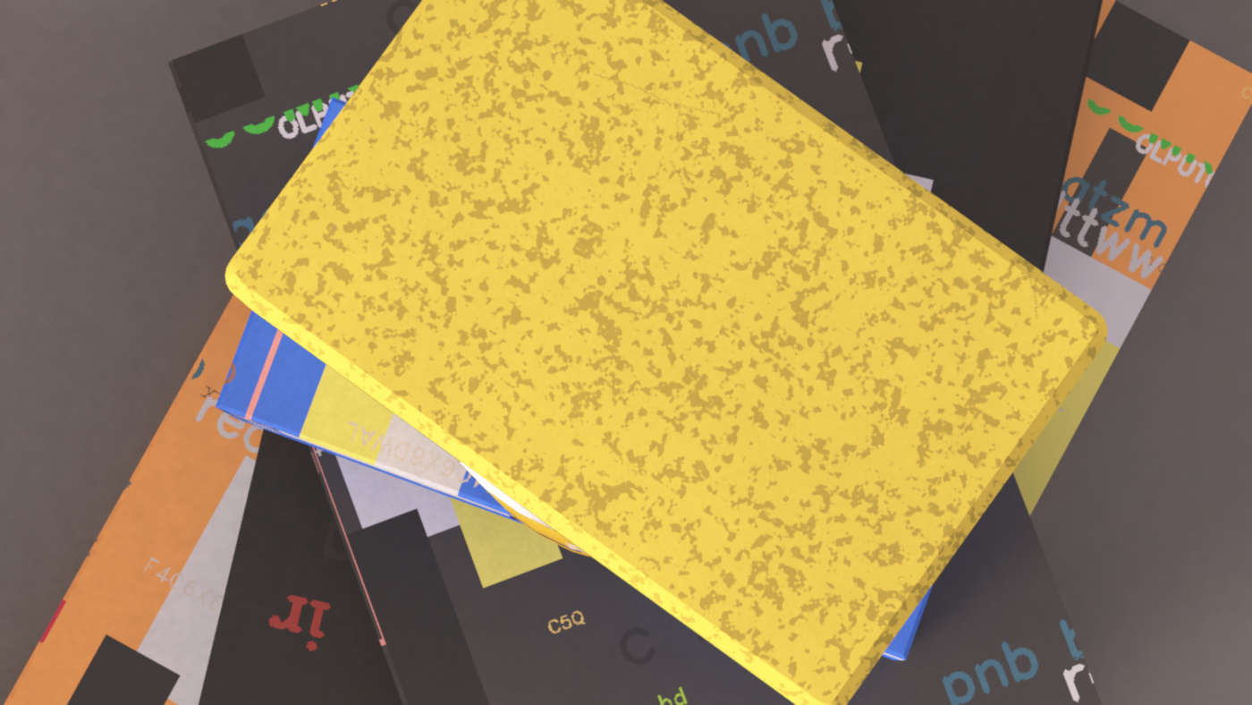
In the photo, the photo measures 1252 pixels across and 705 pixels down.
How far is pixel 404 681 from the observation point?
0.68 metres

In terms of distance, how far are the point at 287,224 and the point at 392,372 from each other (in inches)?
1.04

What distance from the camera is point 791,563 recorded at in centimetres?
50.3

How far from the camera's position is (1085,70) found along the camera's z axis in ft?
2.30

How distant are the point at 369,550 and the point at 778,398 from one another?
7.46 inches

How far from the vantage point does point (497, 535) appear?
2.224 ft

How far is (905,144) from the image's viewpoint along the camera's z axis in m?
0.70

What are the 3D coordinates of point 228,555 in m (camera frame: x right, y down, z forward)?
(-0.080, 0.041, 0.707)

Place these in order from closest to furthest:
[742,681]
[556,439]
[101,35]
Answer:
[556,439] < [742,681] < [101,35]

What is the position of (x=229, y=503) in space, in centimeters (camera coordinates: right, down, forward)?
(-8.0, 3.0, 70.8)

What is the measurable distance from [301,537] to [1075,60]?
18.0 centimetres

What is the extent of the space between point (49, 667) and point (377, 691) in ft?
0.23

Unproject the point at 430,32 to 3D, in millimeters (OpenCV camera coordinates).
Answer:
(-28, -46, 510)

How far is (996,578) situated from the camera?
676mm

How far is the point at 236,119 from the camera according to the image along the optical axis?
2.248ft

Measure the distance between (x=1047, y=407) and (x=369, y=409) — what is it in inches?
7.02

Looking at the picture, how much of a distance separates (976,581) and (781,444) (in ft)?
0.59

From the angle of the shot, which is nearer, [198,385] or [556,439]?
[556,439]

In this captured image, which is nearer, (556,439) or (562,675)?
(556,439)

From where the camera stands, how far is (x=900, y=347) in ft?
1.66

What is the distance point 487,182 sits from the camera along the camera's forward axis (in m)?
0.51

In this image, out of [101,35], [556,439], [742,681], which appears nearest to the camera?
[556,439]

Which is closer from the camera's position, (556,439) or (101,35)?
(556,439)
